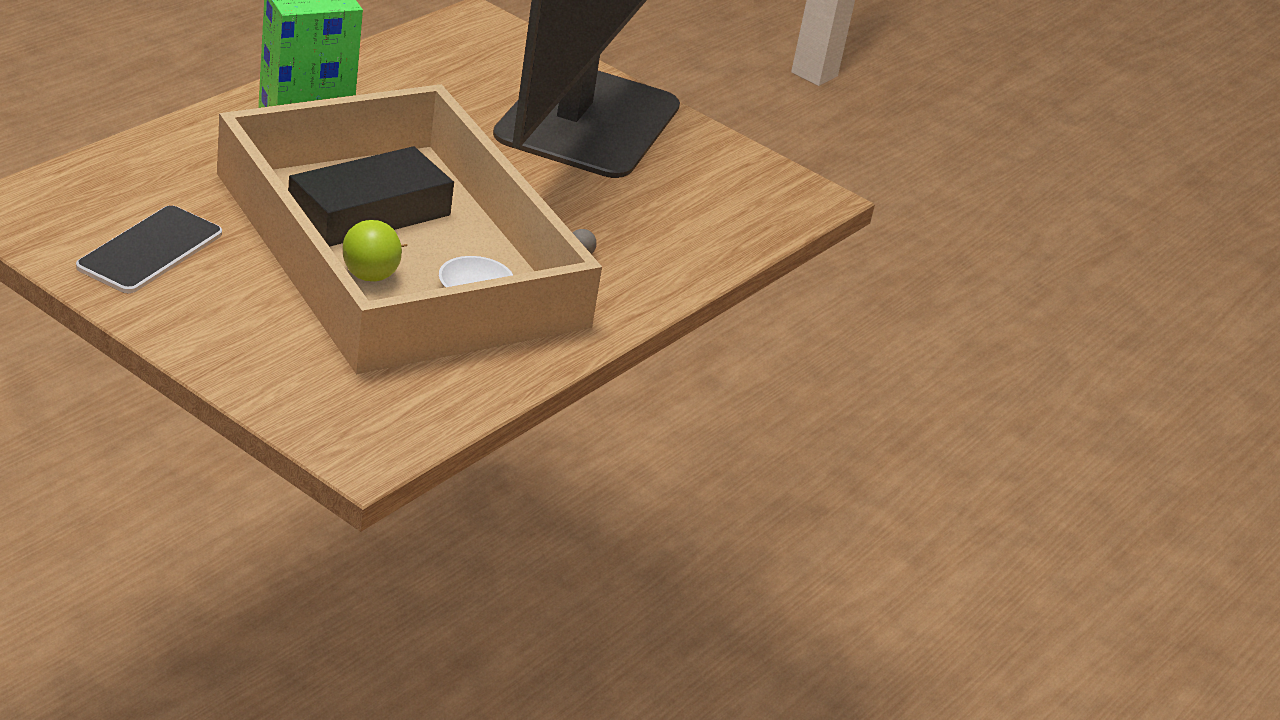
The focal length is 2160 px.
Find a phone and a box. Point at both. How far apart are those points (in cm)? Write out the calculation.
Phone: pixel (149, 249), depth ≈ 218.5 cm
Box: pixel (309, 50), depth ≈ 236.5 cm
Difference across the image ≈ 26.4 cm
Depth difference = 236.5 - 218.5 = 18.0 cm
Straight-line distance = √(difference across the image² + depth difference²) = √(26.4² + 18.0²) = 32.0 cm
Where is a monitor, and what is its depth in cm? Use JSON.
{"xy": [593, 99], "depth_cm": 257.4}
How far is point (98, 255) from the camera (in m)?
2.16
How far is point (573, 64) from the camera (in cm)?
239.1
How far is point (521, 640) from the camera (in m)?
2.97
